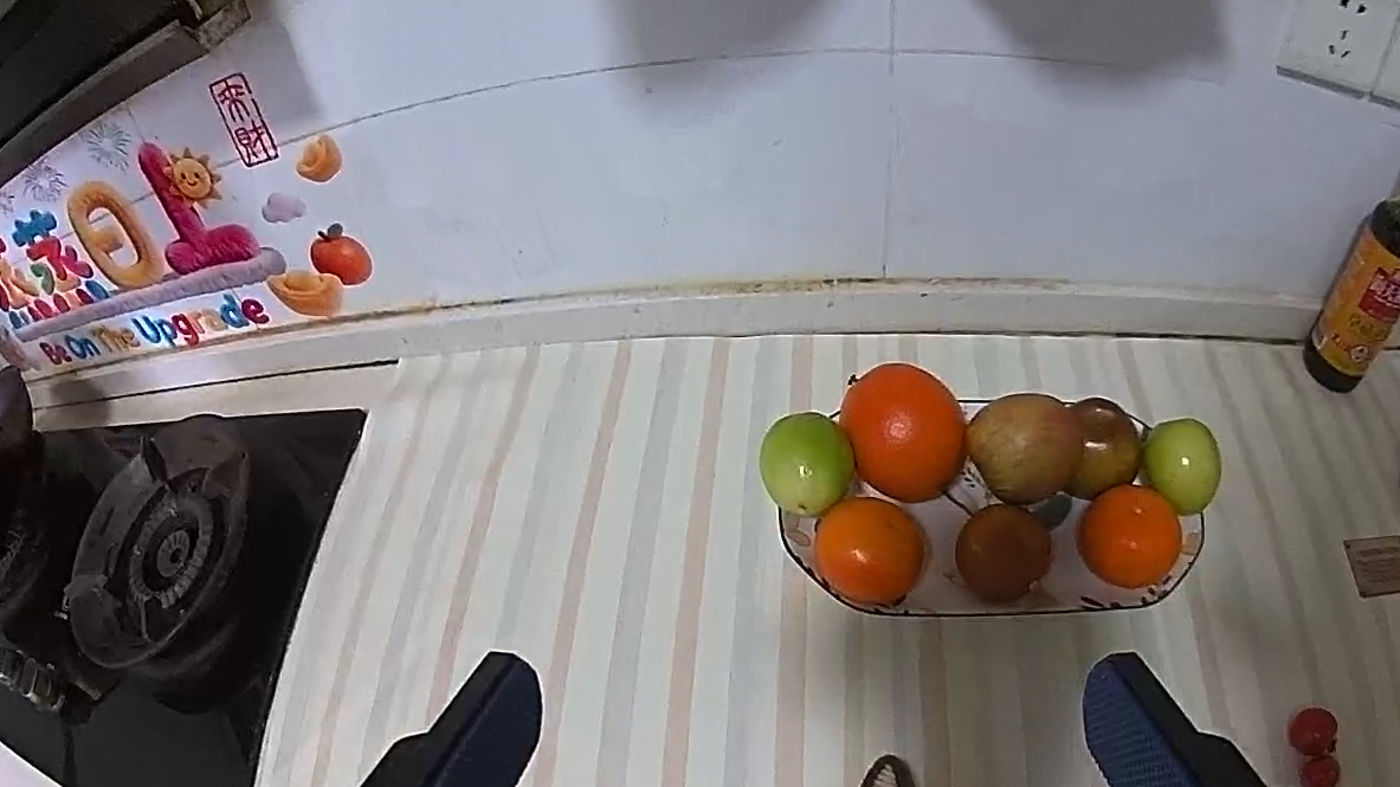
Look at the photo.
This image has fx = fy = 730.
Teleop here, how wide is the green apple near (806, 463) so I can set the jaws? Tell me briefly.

About 5.4 centimeters, judging by the image.

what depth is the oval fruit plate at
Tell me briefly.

The oval fruit plate sits about 42.0 centimeters away.

